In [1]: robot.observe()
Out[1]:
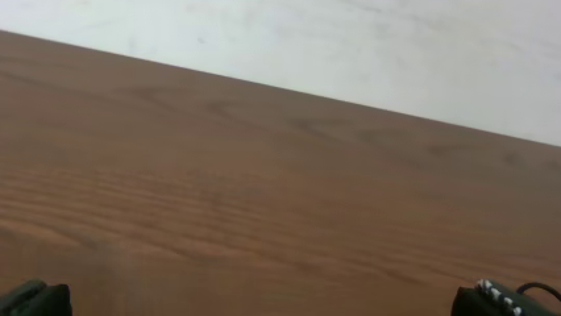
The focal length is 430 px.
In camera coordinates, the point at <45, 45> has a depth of 52.0 cm.
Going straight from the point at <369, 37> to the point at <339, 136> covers 15.3 cm.
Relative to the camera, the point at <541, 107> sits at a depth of 68.6 cm.
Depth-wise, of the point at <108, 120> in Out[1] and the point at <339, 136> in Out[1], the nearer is the point at <108, 120> in Out[1].
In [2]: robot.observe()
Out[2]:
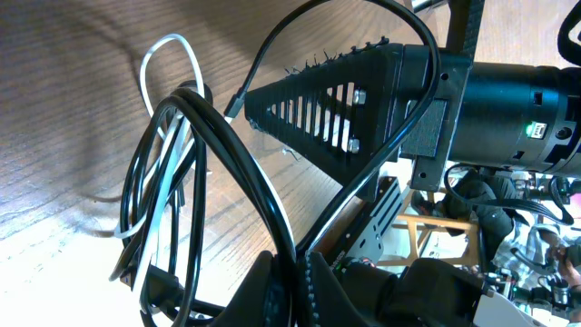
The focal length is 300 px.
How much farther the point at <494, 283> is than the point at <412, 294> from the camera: 110.6 cm.
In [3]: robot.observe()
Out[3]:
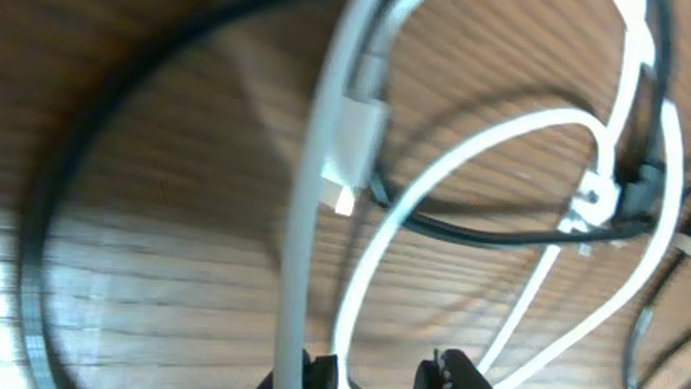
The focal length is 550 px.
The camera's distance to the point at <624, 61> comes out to 14.6 cm.
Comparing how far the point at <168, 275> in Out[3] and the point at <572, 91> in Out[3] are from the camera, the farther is the point at <572, 91> in Out[3].
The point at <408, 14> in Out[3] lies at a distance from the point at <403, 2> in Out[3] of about 0.4 cm.
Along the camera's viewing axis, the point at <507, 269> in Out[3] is 16.8 cm out.
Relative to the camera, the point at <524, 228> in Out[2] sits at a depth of 140.9 cm.
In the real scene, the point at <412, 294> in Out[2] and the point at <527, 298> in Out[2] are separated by 143.4 cm, point to point.
